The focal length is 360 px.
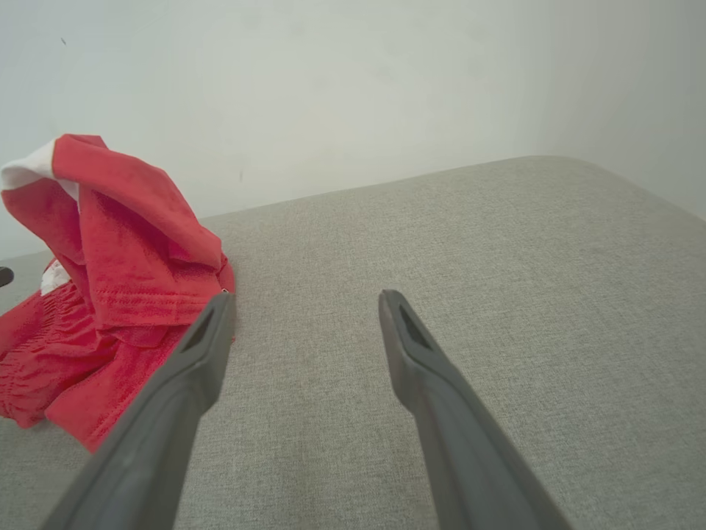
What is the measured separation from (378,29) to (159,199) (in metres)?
0.452

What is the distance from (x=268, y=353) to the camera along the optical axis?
239 mm

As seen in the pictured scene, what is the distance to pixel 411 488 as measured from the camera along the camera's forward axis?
167 mm

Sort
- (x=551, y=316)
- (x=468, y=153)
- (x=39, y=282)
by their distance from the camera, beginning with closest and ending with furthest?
(x=551, y=316), (x=39, y=282), (x=468, y=153)

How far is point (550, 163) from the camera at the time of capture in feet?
1.555

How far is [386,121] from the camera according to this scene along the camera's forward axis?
0.588 metres

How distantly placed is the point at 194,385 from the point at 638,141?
2.601 feet

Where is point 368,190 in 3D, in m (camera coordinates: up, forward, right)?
(0.094, 0.467, 0.019)

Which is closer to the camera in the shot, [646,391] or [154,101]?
[646,391]

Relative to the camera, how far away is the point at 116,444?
5.6cm

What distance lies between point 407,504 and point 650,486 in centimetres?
10.8

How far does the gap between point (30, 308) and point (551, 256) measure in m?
0.395

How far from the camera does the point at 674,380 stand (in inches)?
7.67

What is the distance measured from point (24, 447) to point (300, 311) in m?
0.205

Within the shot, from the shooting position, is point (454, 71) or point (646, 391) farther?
point (454, 71)

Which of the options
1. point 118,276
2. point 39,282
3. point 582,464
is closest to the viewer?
point 582,464

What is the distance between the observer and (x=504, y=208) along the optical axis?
0.365 meters

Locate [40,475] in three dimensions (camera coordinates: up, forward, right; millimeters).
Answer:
(-127, 185, -189)

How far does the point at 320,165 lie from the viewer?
2.010 feet

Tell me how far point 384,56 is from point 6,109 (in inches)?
23.27

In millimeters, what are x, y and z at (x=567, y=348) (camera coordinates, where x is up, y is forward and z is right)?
(-50, 220, 128)

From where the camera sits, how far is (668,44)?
56.4 centimetres

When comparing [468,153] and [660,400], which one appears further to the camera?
[468,153]
